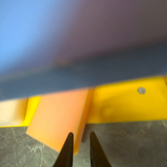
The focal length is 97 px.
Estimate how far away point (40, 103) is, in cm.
13.8
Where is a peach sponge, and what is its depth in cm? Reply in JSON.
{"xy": [58, 115], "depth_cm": 12.3}
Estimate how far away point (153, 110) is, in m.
0.119
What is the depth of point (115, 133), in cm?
13.4
